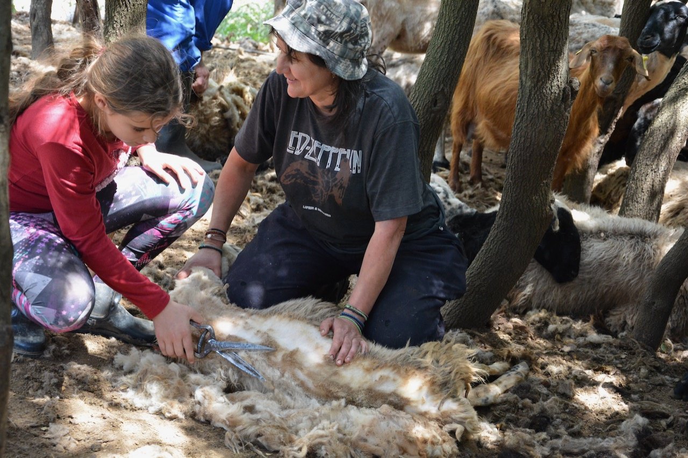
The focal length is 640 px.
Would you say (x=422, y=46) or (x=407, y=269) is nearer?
(x=407, y=269)

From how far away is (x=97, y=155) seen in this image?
8.16 ft

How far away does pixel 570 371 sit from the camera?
3.46m

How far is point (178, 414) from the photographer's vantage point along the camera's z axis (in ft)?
7.77

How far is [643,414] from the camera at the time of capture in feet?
9.76

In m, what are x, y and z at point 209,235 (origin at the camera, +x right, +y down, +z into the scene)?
(-0.65, 0.03, 3.10)

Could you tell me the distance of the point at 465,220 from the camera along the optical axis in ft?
15.3

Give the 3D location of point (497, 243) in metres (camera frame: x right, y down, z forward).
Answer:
(0.83, 0.08, 3.45)

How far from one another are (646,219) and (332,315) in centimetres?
328

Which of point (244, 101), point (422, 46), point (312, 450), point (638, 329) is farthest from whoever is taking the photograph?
point (422, 46)

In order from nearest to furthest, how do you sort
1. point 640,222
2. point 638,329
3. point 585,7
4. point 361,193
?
point 361,193 → point 638,329 → point 640,222 → point 585,7

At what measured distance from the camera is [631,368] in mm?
3572

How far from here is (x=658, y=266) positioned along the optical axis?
375cm

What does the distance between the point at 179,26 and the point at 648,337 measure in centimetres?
366

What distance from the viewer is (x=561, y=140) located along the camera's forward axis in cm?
317

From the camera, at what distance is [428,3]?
770cm

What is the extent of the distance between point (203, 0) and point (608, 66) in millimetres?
3329

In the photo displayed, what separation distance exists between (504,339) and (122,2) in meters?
2.80

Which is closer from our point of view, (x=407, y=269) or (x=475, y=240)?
(x=407, y=269)

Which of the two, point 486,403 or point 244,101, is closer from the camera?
point 486,403

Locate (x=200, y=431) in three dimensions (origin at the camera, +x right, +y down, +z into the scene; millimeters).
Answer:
(-519, 736, 2312)

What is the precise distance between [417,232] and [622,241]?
2.42 m

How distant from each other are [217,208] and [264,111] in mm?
546
